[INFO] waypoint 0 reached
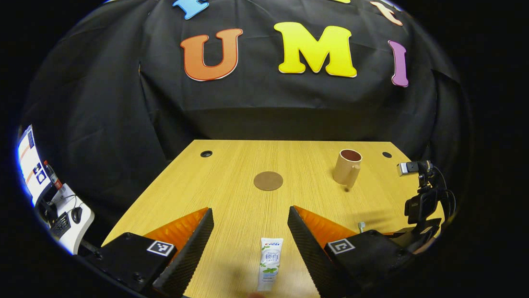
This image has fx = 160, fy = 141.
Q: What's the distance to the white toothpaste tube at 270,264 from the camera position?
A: 196 mm.
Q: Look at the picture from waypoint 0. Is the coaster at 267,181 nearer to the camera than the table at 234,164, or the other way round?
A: The coaster.
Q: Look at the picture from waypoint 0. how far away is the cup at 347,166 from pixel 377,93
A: 471 mm.
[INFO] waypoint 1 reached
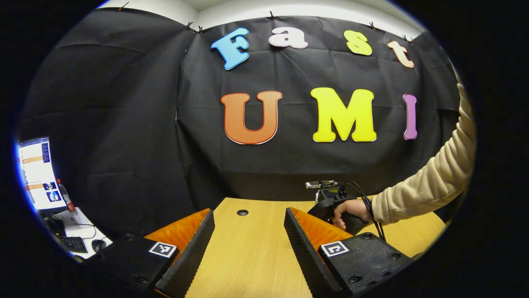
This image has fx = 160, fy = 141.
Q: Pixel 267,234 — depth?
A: 484 mm.
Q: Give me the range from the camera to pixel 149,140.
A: 576 mm.
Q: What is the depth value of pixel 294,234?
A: 108 mm.
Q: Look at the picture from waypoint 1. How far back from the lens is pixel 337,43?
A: 635 mm.
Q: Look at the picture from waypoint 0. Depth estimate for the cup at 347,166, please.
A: 347 mm.
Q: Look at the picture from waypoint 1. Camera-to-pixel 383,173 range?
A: 674 mm.
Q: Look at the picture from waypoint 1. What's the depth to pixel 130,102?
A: 458 mm.
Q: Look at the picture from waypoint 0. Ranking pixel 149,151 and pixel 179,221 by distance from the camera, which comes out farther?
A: Pixel 149,151.
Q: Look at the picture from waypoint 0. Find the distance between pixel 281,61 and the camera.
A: 492 mm.
